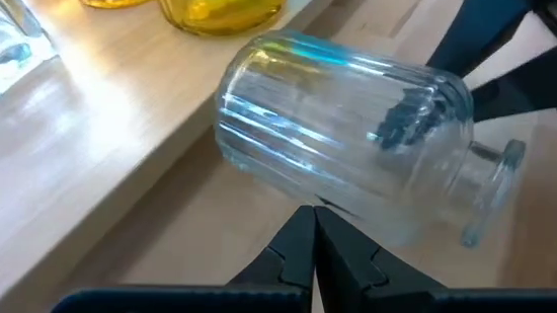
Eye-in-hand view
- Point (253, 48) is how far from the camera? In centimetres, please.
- 11.4 centimeters
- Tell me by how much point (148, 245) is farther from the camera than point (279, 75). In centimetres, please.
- 3.4 centimeters
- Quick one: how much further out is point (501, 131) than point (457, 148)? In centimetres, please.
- 6.7 centimeters
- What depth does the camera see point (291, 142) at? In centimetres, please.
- 9.9 centimeters
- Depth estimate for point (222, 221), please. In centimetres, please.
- 14.4 centimeters
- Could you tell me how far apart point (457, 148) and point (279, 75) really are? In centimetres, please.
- 5.8 centimeters
